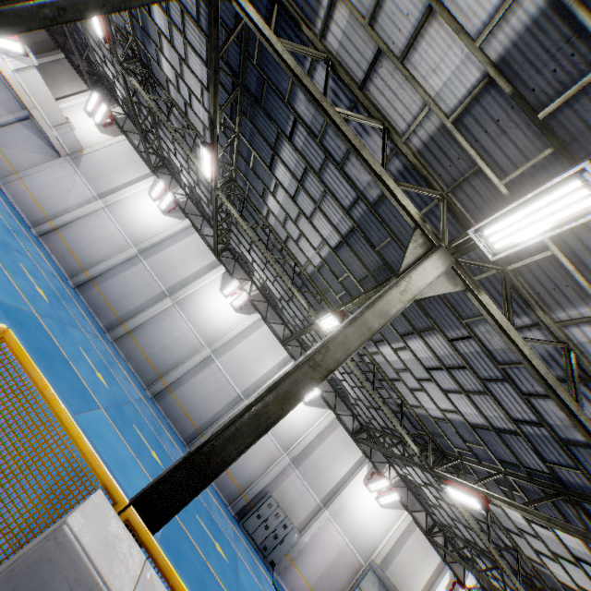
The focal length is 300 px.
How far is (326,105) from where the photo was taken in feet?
19.4

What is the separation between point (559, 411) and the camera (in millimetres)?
7004

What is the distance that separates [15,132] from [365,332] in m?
26.9

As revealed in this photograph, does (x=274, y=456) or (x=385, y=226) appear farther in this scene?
(x=274, y=456)

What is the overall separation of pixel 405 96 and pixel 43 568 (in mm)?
7669

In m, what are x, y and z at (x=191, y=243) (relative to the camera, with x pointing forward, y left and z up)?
(20.11, 7.07, 3.55)

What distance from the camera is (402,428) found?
12367 mm

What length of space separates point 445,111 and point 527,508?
1068cm

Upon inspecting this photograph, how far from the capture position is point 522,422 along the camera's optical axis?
8055 mm

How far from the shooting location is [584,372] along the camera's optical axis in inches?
229

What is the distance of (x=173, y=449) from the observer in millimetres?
14375

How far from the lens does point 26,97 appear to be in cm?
1550

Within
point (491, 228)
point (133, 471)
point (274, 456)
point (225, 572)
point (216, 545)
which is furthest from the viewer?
point (274, 456)

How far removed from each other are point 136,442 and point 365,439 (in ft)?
46.7

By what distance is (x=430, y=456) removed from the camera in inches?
489

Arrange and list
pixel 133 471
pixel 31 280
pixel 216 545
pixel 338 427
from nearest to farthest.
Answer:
pixel 133 471 < pixel 216 545 < pixel 31 280 < pixel 338 427

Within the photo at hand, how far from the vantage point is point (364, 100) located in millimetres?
6191

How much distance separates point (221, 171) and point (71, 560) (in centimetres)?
1466

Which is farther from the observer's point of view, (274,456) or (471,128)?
(274,456)

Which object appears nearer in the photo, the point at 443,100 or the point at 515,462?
the point at 443,100

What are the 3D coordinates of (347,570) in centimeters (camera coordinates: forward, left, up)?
(1722, -304, -1601)

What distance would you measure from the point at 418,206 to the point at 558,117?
2.81 metres

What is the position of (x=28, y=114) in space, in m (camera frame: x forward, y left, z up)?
(19.67, 17.80, 12.02)
